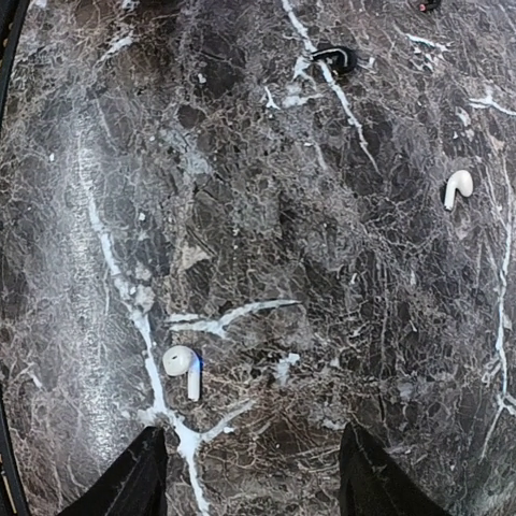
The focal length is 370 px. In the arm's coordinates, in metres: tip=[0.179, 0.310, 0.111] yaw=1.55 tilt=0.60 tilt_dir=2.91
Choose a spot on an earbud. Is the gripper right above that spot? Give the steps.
Earbud: at (180, 360)
Going straight down, the gripper lands at: (228, 379)
Error right in the image ≈ -0.025 m
Error up in the image ≈ 0.010 m
Image right, in the arm's axes = (cos(yaw), sin(yaw)) = (cos(1.55), sin(1.55)) = (0.021, 1.000)
Image up, in the arm's axes = (-sin(yaw), cos(yaw)) = (-1.000, 0.021)
Move = error right * image right + error up * image up = -0.025 * (0.021, 1.000) + 0.010 * (-1.000, 0.021) = (-0.011, -0.025) m
Goal = tip + move = (0.179, 0.310) + (-0.011, -0.025) = (0.168, 0.285) m
Length of the move = sqrt((-0.011)^2 + (-0.025)^2) = 0.027 m
Lined up (within 0.02 m)? 0.027 >= 0.02, so no
